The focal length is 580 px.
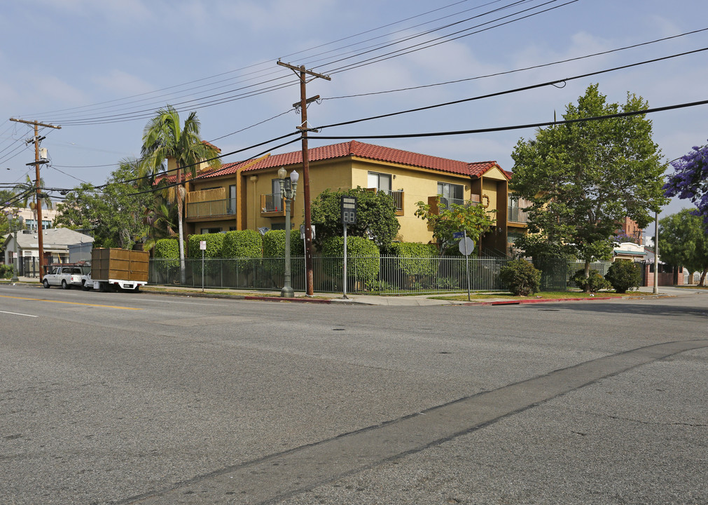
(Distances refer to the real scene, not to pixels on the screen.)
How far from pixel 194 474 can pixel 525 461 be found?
236 cm

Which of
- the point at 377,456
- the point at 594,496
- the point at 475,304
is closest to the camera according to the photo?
the point at 594,496

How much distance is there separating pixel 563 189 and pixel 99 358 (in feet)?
92.2

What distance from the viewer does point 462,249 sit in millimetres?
24344

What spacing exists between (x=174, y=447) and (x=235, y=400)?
5.06 ft

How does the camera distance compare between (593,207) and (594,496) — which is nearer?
(594,496)

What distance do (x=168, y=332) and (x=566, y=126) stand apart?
86.9ft

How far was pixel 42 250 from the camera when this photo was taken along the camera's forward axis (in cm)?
4384

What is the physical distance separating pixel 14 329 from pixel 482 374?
33.4 ft

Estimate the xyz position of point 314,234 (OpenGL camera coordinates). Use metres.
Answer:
(-1.87, 0.83, -27.33)

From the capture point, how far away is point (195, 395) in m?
6.39

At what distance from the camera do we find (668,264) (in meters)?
63.4

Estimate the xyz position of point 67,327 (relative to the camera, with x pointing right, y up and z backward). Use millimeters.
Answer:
(-6260, -1630, -12773)

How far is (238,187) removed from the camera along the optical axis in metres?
37.6

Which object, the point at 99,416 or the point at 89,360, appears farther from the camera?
the point at 89,360

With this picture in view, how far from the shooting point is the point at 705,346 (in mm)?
10195

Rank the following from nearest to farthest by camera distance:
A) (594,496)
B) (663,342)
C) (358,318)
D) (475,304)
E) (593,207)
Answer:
(594,496) → (663,342) → (358,318) → (475,304) → (593,207)

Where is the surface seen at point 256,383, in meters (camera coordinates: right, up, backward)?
(-1.16, -1.56, -6.97)

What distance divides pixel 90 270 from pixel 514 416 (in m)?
34.1

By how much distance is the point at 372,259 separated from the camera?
2672 centimetres

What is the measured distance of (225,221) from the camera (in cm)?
3953

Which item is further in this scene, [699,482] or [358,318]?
[358,318]

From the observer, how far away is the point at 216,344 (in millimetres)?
10031
